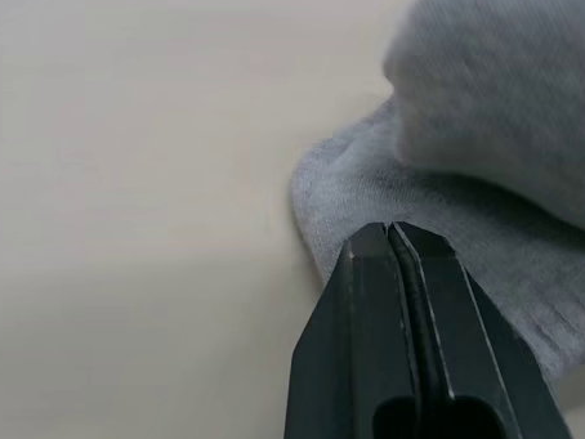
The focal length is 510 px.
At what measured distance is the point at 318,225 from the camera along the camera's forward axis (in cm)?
11.2

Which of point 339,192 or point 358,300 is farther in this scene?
point 339,192

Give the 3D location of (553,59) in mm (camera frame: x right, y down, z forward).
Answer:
(37, -23, 69)

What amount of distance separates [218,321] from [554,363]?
0.190ft

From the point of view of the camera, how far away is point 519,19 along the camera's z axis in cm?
6.9

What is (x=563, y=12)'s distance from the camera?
0.067 metres

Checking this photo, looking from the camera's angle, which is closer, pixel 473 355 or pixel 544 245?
pixel 473 355

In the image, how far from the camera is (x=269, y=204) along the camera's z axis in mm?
118

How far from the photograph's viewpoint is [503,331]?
0.064 m

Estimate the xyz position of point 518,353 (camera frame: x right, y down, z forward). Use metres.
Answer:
(0.028, 0.017, 0.061)

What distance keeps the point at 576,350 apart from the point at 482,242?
2.6cm

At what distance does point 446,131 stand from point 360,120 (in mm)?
64

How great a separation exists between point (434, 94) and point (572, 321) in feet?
0.147

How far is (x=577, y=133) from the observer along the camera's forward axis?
0.072m

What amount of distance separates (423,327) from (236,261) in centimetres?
5.1

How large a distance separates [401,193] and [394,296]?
47mm

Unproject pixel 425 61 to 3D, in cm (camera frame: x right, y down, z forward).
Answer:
(2.0, -2.4, 7.5)

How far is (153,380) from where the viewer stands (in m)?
0.088

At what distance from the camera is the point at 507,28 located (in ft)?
0.228

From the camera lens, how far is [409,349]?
62mm

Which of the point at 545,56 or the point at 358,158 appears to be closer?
the point at 545,56
